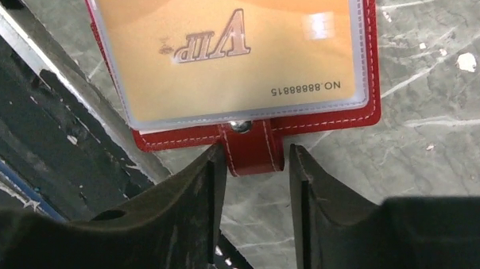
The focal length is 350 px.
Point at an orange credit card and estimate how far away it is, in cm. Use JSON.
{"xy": [226, 24], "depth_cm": 11.5}
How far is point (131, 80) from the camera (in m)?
0.125
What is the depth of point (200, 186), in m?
0.101
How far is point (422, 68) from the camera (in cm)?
13.2
